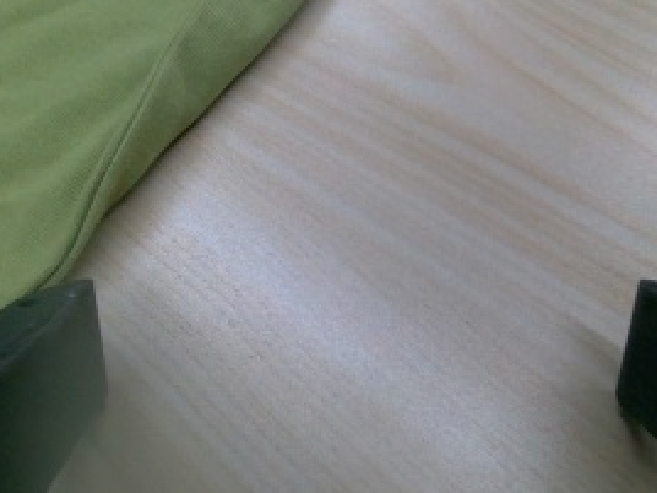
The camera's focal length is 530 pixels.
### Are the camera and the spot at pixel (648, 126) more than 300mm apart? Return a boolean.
False

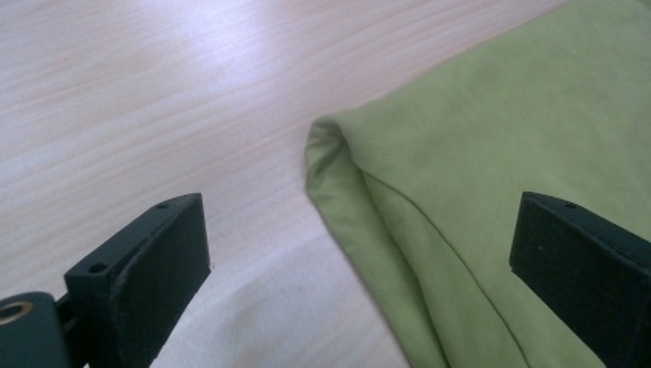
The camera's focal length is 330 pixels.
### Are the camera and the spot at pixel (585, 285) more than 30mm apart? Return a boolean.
True

